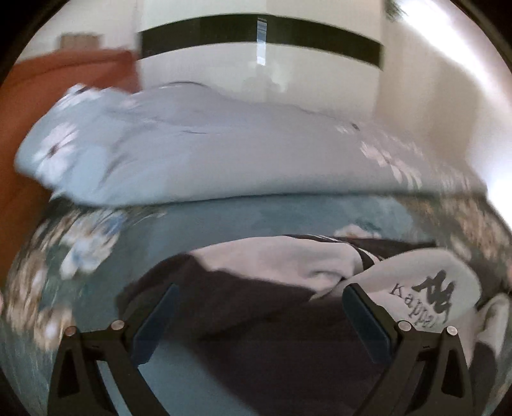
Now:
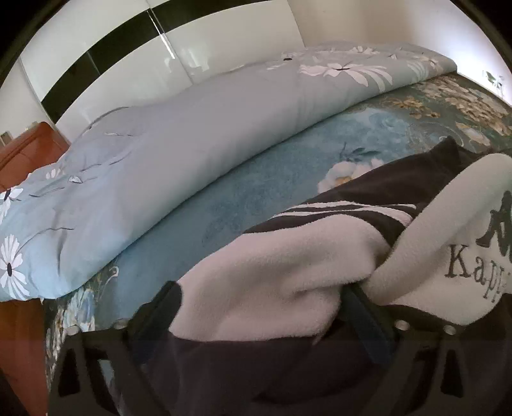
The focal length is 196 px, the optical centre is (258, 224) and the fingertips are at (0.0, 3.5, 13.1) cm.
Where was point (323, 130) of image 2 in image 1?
[354, 200]
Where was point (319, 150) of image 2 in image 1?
[346, 211]
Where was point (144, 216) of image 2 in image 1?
[205, 189]
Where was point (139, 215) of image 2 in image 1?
[202, 186]
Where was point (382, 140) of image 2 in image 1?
[388, 224]
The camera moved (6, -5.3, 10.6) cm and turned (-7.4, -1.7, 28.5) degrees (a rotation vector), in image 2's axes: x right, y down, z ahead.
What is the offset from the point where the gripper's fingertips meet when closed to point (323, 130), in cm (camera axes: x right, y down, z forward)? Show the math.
Match in image 1: (354, 200)
Lens distortion: too large to triangulate
Depth: about 28.7 cm
Right of the camera: about 10.8 cm
Down from the camera: about -15.6 cm
From the fingertips = (right, down, depth) - fingertips = (10.8, -15.6, 28.7) - (0.0, 3.5, 13.1) = (10.8, -19.1, 15.6) cm
Between the fingers? no
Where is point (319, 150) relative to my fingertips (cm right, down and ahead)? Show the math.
Match in image 1: (346, 211)
Lens distortion: too large to triangulate
Depth: about 26.0 cm
Right of the camera: about 8.9 cm
Down from the camera: about -10.7 cm
From the fingertips = (right, down, depth) - fingertips = (8.9, -10.7, 26.0) - (0.0, 3.5, 13.1) = (8.9, -14.2, 12.9) cm
Between the fingers? no
